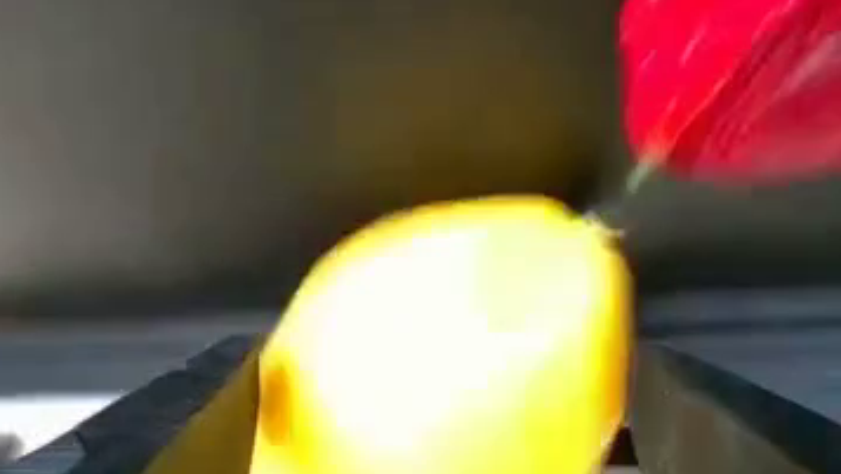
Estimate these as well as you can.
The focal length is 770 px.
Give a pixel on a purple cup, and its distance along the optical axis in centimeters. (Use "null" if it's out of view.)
null

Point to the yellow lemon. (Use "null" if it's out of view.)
[436, 404]

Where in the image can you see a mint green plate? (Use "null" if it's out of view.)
null

